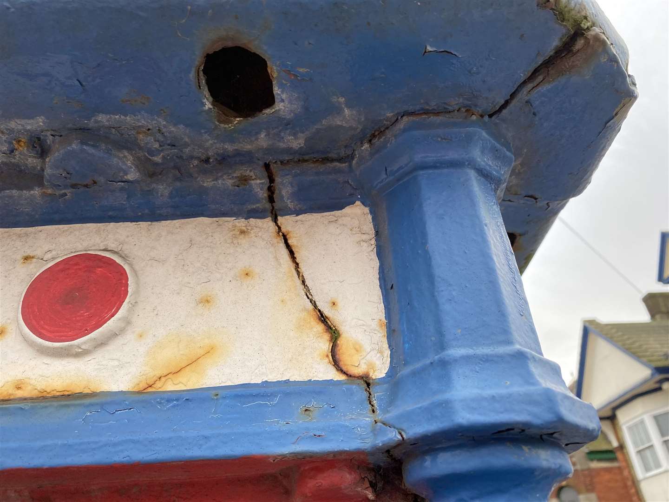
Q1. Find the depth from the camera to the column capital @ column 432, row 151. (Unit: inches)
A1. 18.1

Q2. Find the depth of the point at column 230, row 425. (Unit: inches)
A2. 15.9

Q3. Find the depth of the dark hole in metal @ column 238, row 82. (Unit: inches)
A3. 18.4

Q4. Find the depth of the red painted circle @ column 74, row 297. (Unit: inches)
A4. 18.3

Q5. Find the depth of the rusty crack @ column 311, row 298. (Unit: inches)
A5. 18.2

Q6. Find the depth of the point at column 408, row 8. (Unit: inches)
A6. 15.7

